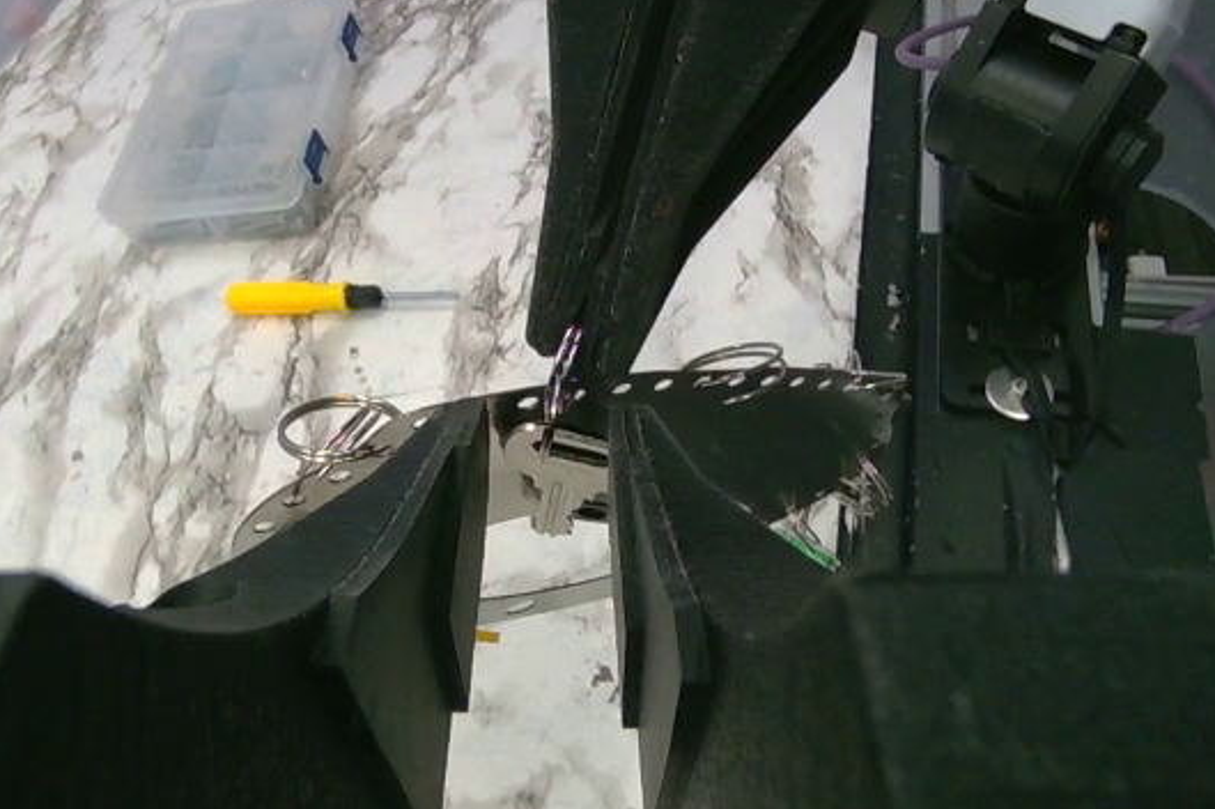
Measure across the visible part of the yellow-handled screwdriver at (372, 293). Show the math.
Actual size: about 13.5 cm
Endpoints: (228, 300), (451, 290)
Size in pixels = sqrt((451 - 228)^2 + (300 - 290)^2) = 223 px
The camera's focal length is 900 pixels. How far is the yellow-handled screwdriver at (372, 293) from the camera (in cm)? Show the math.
Distance from the camera = focal length * actual size / size in pixels = 900 * 13.5 / 223 = 54.5 cm
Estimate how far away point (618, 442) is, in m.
0.137
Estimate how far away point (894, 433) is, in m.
0.436
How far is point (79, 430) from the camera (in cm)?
51.8
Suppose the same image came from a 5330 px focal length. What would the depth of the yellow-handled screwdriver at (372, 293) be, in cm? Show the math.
Distance from the camera = focal length * actual size / size in pixels = 5330 * 13.5 / 223 = 322.7 cm
